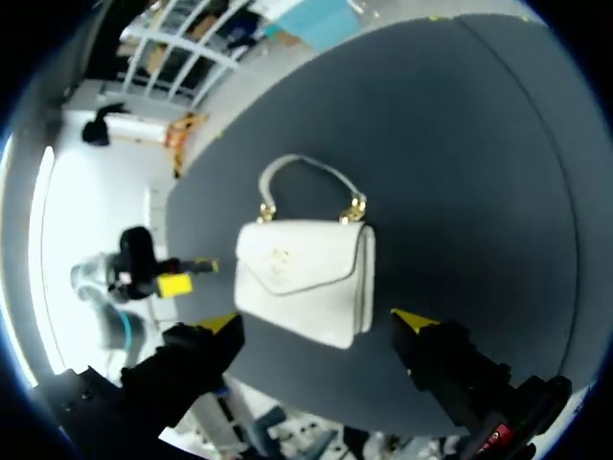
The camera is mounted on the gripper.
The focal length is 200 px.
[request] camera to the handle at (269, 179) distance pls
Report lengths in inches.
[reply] 13.1 in
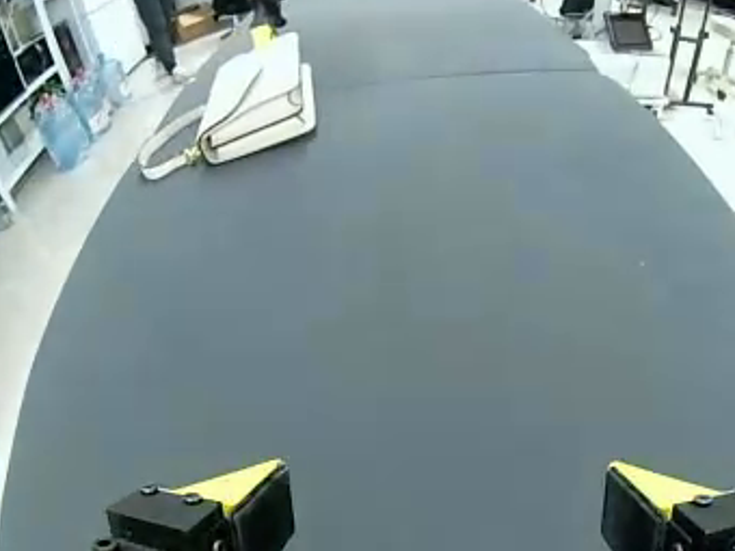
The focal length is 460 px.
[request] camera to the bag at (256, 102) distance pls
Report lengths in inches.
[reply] 19.8 in
